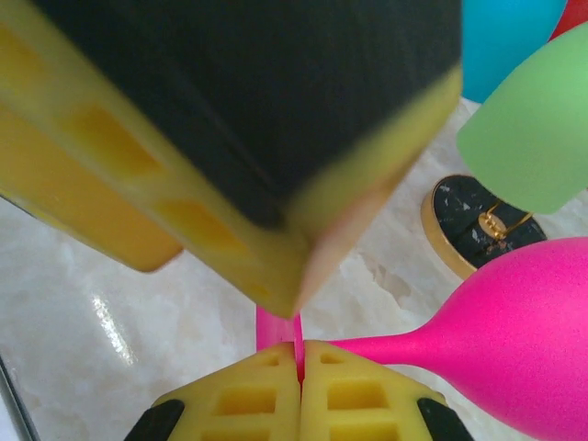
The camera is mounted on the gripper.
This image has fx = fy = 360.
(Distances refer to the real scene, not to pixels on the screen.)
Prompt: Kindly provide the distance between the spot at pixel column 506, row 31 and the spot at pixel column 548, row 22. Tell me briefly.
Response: About 0.026 m.

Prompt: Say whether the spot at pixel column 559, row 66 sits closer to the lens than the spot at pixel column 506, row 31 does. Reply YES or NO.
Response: YES

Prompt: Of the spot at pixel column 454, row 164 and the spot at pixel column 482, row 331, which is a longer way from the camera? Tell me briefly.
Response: The spot at pixel column 454, row 164, by depth.

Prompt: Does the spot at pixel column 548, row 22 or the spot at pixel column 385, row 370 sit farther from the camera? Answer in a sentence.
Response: The spot at pixel column 548, row 22 is further away.

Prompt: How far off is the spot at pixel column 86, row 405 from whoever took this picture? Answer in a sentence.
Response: The spot at pixel column 86, row 405 sits about 0.221 m away.

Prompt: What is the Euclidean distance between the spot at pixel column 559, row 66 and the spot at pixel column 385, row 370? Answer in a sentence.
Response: That's roughly 0.197 m.

